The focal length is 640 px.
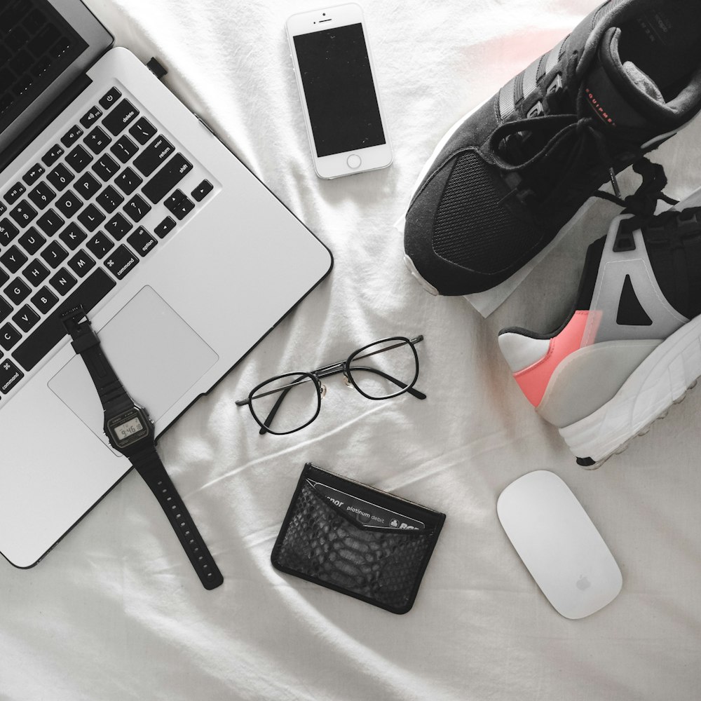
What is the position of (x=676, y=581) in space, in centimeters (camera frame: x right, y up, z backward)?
(35, -25, -69)

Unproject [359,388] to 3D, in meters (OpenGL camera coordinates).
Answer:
(0.01, -0.04, -0.69)

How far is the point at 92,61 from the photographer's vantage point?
23.2 inches

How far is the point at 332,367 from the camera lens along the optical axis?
677mm

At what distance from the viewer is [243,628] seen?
69 centimetres

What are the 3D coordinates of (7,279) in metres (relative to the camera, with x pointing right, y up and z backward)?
(-0.32, 0.07, -0.59)

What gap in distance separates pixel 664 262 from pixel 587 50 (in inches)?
8.4

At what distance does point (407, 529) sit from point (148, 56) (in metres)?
0.57

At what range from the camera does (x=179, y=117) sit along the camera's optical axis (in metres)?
0.59

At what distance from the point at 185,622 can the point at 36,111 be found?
53 cm

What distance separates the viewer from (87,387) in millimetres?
616

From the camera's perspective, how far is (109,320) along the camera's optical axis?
607 millimetres

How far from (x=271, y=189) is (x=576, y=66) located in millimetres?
318

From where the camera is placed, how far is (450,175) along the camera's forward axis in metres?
0.63

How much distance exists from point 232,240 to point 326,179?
14cm

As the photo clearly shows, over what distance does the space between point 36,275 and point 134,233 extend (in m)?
0.10

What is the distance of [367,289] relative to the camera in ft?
2.24

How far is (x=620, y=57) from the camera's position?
1.97ft
